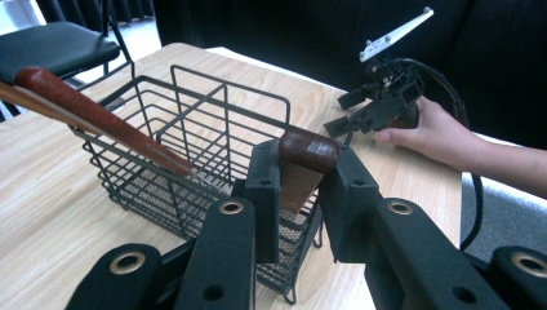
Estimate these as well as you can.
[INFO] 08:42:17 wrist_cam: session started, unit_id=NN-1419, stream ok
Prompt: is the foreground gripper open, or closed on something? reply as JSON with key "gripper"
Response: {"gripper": "closed"}

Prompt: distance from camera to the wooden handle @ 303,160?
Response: Estimated at 3.5 inches.

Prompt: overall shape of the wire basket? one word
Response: Rectangular

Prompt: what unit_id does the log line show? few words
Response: Unit ID NN-1419

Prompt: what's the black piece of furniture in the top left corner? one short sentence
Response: It's a chair.

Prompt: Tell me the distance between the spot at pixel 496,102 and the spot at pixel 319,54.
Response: The distance is about 30.1 inches.

